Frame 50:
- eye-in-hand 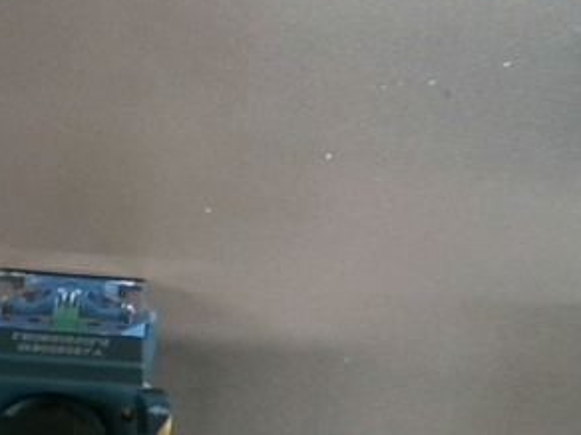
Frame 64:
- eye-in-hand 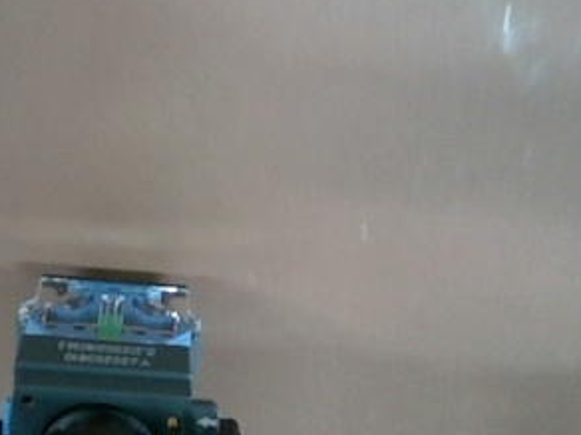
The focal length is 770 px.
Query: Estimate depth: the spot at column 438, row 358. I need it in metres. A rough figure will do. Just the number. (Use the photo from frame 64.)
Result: 0.20
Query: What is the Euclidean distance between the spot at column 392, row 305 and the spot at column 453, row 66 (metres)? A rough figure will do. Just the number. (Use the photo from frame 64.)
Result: 0.06
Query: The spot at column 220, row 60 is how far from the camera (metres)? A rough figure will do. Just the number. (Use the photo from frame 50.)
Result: 0.15
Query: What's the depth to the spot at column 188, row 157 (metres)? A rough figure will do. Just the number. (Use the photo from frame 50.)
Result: 0.16
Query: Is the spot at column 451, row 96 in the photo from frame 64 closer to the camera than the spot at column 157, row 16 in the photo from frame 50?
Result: no
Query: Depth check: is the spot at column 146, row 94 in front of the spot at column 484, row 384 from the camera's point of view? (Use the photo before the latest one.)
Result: yes
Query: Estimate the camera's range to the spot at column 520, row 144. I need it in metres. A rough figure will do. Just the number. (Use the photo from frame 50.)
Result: 0.17
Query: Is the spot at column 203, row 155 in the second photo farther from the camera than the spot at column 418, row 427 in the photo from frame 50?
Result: no
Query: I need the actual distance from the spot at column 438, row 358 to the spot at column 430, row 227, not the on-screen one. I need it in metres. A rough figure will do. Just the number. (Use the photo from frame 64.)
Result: 0.04
